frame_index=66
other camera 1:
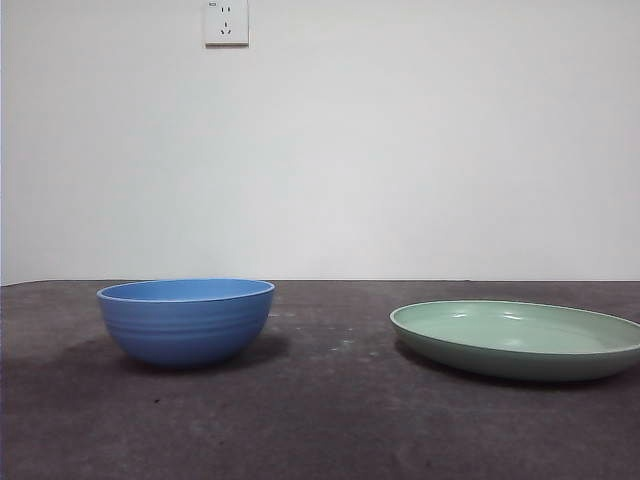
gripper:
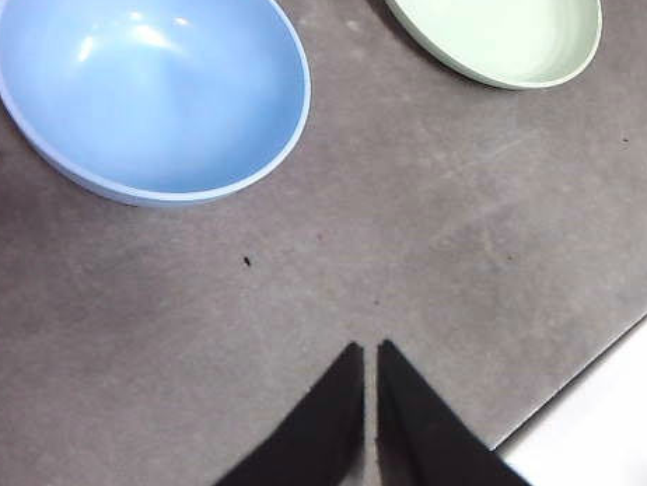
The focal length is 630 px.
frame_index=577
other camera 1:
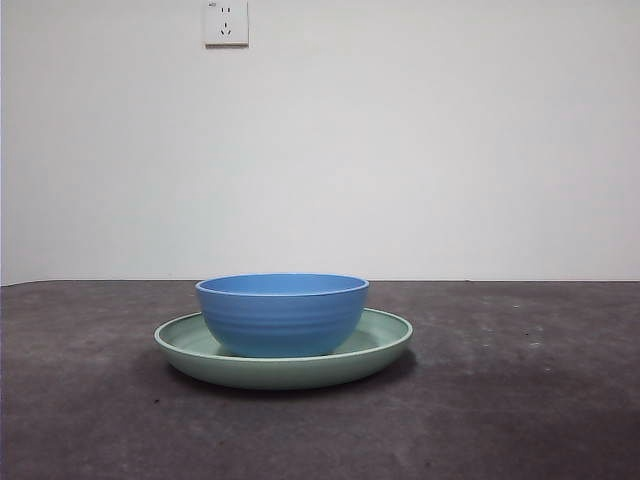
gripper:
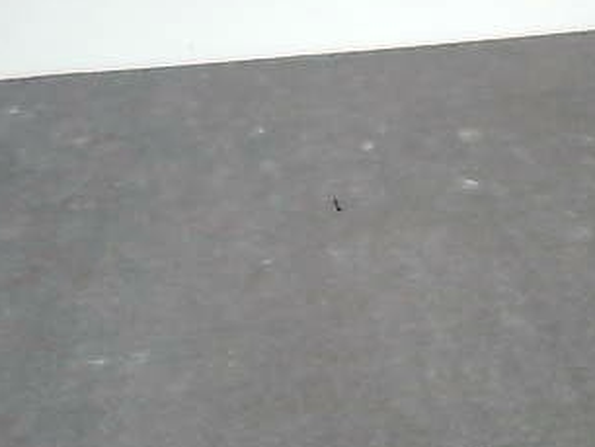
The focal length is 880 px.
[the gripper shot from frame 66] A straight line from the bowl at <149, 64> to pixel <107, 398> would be 0.166 meters long.
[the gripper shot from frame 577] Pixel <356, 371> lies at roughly 0.345 meters from the camera.
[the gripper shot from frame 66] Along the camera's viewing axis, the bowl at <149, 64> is 0.334 meters out.
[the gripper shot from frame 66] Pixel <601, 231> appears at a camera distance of 0.431 meters.
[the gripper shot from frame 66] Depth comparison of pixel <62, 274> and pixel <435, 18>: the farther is pixel <435, 18>.
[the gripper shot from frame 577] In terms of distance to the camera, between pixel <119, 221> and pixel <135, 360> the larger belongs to pixel <119, 221>.
